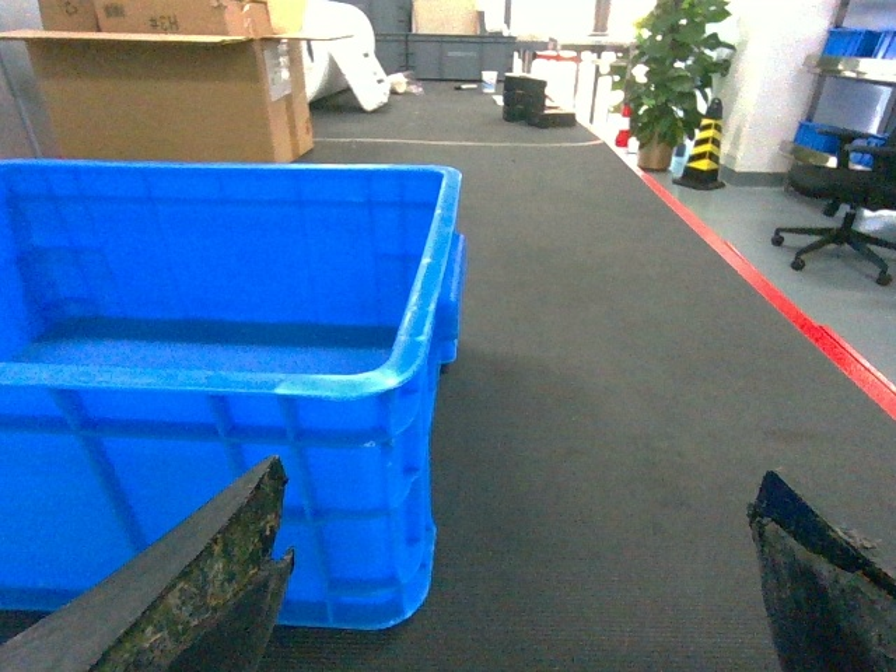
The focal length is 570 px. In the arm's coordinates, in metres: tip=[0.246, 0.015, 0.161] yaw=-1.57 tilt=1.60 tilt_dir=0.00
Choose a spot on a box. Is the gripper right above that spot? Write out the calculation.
Box: at (226, 419)
Going straight down, the gripper lands: below the image
Error right in the image ~ -0.101 m
Error up in the image ~ 0.102 m
Image right, in the arm's axes = (cos(yaw), sin(yaw)) = (cos(-1.57), sin(-1.57)) = (0.001, -1.000)
Image up, in the arm's axes = (-sin(yaw), cos(yaw)) = (1.000, 0.001)
Move = error right * image right + error up * image up = -0.101 * (0.001, -1.000) + 0.102 * (1.000, 0.001) = (0.102, 0.101) m
Goal = tip + move = (0.246, 0.015) + (0.102, 0.101) = (0.348, 0.116) m
Length of the move = sqrt(0.102**2 + 0.101**2) = 0.144 m
Lined up (within 0.02 m)? 0.144 >= 0.02, so no
